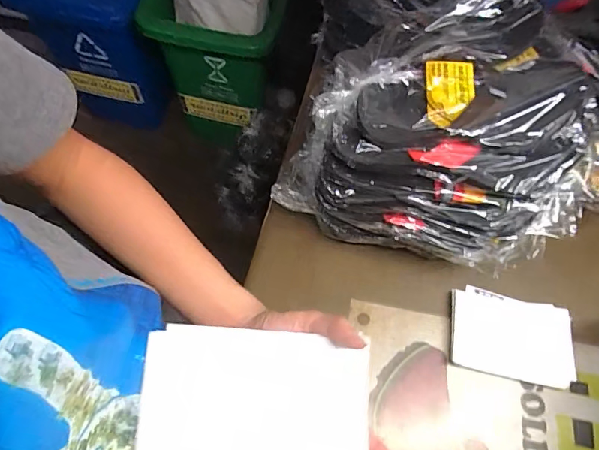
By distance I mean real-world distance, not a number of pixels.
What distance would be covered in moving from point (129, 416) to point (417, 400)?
0.40 meters

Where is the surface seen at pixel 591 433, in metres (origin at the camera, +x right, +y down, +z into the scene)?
(0.382, 0.273, 0.544)

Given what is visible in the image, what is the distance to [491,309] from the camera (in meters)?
0.62

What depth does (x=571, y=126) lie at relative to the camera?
44.3 cm

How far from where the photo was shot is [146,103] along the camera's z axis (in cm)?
147.5

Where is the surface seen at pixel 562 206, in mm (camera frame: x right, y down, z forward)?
(303, -20, 487)

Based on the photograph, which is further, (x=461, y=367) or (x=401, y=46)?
(x=461, y=367)

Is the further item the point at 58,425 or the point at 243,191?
the point at 243,191

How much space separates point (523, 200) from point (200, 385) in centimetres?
39.5

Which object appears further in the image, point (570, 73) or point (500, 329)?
point (500, 329)

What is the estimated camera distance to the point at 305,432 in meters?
0.29

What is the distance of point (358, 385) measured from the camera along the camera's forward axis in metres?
0.30

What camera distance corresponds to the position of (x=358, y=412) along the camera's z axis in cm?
30.0

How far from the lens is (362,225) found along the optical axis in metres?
0.57

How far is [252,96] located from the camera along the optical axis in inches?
52.08

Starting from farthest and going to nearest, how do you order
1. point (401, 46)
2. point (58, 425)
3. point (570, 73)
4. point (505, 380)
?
1. point (505, 380)
2. point (401, 46)
3. point (570, 73)
4. point (58, 425)

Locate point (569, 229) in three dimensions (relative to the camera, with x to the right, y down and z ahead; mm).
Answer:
(312, 6, 489)

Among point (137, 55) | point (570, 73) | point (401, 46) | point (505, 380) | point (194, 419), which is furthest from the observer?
point (137, 55)

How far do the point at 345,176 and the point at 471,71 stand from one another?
0.584ft

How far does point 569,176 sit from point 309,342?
348 millimetres

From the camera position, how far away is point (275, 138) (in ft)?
4.18

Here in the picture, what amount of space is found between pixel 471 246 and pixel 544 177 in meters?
0.12

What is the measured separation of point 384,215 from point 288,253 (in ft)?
0.92
